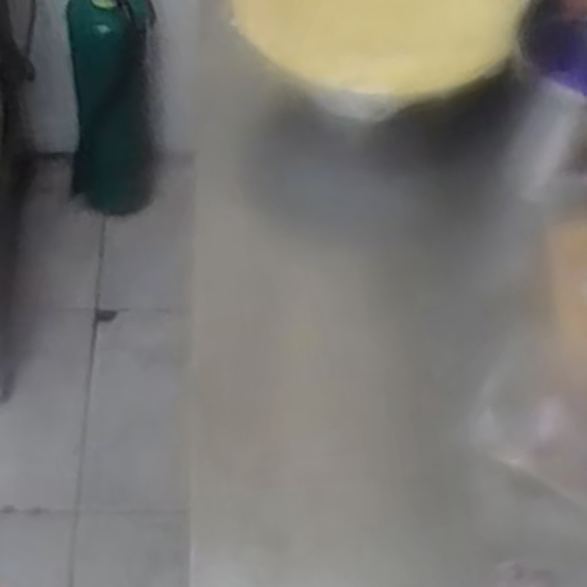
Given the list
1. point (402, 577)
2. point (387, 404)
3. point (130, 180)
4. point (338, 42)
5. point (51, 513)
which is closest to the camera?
point (402, 577)

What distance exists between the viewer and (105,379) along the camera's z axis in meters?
1.621

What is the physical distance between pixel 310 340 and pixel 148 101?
101.4 cm

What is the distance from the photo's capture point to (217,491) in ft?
2.203

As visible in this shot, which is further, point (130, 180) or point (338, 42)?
point (130, 180)

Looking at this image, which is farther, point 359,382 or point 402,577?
point 359,382

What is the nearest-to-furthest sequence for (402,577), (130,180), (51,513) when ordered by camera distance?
(402,577) → (51,513) → (130,180)

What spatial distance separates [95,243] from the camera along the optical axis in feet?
5.778

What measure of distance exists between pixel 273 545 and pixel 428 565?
102 millimetres

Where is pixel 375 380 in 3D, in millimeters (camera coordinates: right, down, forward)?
(61, 66, 756)

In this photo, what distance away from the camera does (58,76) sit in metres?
1.694

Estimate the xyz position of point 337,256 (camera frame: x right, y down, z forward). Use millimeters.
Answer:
(36, -30, 857)

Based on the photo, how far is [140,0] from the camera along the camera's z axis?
161.2cm

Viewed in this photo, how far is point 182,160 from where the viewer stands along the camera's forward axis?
177.2cm

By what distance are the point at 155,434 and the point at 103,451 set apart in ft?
0.278

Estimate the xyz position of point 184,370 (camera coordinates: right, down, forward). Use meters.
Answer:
(-0.180, 0.128, 1.653)

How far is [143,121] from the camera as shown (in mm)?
1721

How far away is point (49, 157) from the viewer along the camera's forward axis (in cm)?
180.2

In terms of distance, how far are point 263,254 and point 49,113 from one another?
1.042m

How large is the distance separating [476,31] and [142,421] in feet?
3.104

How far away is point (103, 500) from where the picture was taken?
1503 mm

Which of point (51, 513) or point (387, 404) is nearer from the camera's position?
point (387, 404)

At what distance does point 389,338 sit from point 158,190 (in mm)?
1096
